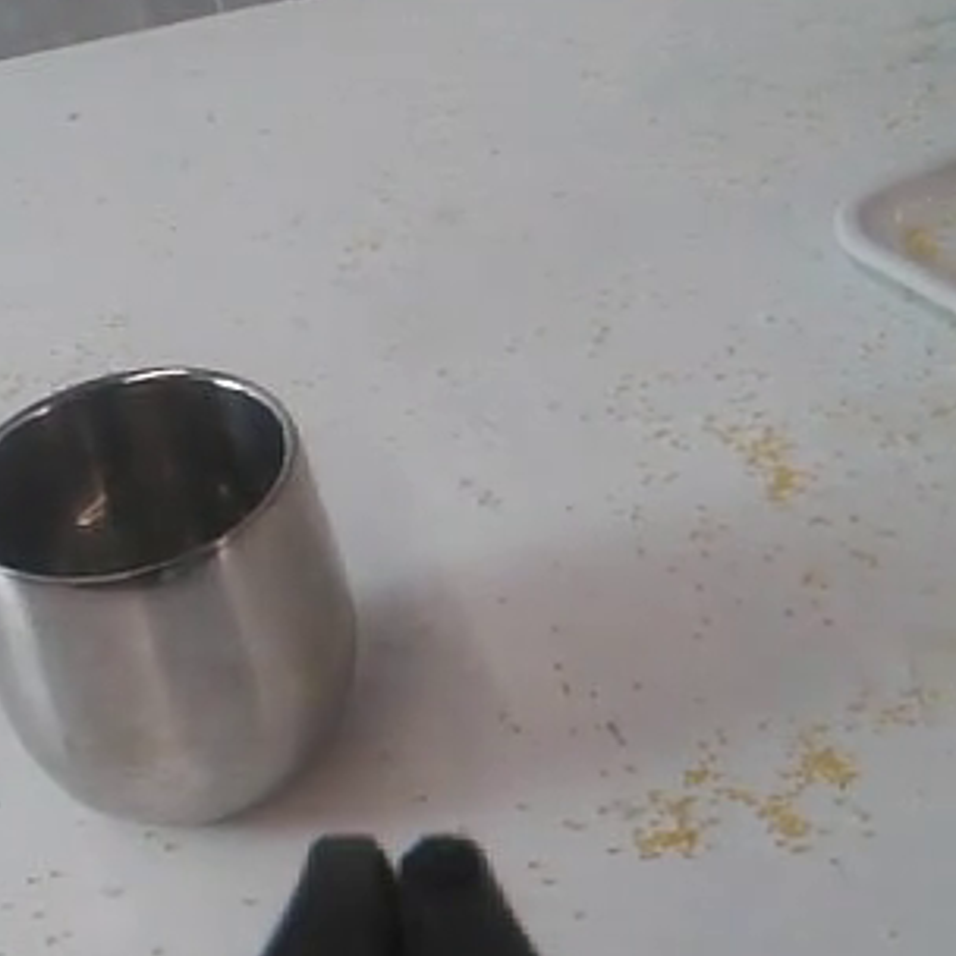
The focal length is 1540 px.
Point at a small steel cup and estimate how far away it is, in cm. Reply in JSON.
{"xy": [158, 589], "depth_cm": 26.9}
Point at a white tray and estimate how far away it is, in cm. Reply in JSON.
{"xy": [875, 227], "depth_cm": 46.4}
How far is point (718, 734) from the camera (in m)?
0.320
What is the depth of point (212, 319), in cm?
47.8
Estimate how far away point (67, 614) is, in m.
0.271
